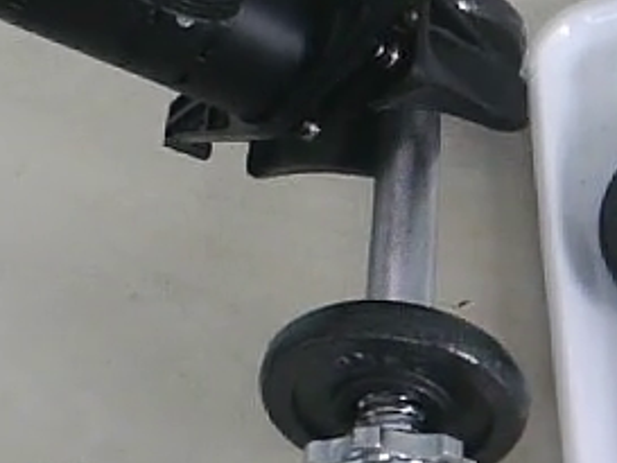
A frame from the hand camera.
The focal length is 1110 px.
The dumbbell bar at (405, 222) appears at a camera distance of 0.339m.
Measured from the camera, the chrome nut at (387, 461) is 0.283m away.
Of the two, the spot at pixel (168, 211) and the spot at pixel (279, 114), the farther is the spot at pixel (168, 211).
The spot at pixel (457, 242) lies at roughly 0.453m from the camera.
From the lens, the spot at pixel (145, 175) is about 0.541m away.
Judging by eye, the spot at pixel (326, 231) is 0.482m from the camera.
The camera depth at the spot at pixel (48, 213) is 0.554m.
From the lens, the spot at pixel (559, 409) is about 0.395m away.
